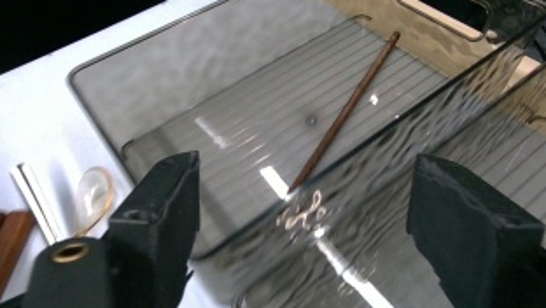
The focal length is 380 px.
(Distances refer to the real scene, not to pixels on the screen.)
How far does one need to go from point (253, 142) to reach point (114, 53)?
11.0cm

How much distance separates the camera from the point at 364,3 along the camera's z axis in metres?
0.350

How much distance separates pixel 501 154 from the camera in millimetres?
258

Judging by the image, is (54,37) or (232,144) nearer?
(232,144)

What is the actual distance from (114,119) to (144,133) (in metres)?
0.029

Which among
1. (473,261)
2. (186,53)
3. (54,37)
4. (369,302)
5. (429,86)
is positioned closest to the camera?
(473,261)

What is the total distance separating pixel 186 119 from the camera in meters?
0.298

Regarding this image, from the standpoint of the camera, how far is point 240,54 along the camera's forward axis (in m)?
0.303

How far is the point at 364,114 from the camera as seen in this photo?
28.6 cm

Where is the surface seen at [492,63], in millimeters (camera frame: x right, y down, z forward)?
(126, -52, 218)

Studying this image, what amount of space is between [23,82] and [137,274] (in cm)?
35.1

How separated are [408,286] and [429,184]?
0.143 meters

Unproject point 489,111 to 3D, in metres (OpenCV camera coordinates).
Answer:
(0.108, -0.021, 0.190)

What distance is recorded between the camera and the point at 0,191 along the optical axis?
0.894 ft

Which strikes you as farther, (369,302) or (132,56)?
(132,56)

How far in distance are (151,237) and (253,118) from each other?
0.757 feet

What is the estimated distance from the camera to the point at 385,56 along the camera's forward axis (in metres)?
0.317

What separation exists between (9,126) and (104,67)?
0.137 metres

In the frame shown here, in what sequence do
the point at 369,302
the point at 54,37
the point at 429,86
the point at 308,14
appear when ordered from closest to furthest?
the point at 369,302
the point at 429,86
the point at 308,14
the point at 54,37

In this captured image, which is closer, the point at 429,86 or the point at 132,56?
the point at 132,56

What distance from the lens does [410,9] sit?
317 millimetres

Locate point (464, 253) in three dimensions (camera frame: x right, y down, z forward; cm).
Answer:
(3.9, 2.0, 7.8)

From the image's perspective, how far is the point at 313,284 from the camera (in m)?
0.206
